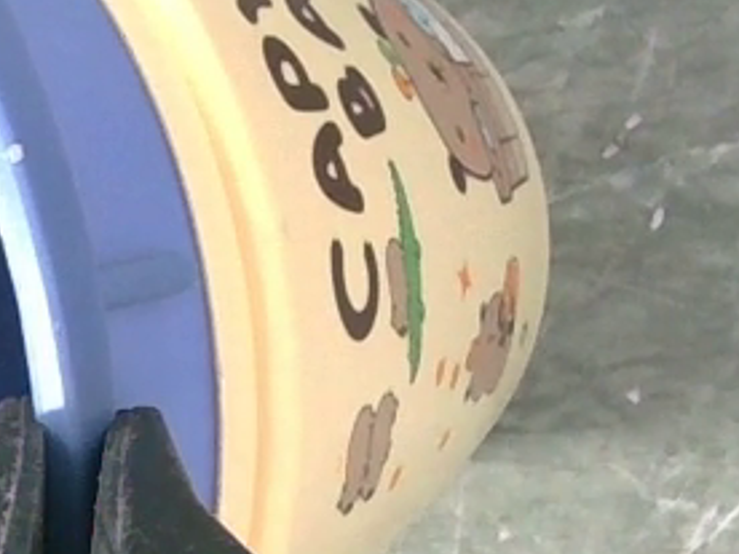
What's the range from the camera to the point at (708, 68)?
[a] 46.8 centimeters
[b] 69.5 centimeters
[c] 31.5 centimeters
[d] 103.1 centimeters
a

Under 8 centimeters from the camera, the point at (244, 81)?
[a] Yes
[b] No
b

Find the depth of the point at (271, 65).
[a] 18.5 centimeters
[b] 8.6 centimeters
a

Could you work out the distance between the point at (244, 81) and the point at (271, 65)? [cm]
1.2 centimeters

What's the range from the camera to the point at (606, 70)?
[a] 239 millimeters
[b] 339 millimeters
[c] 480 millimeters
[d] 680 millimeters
c

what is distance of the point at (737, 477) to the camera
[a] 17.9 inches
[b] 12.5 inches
a

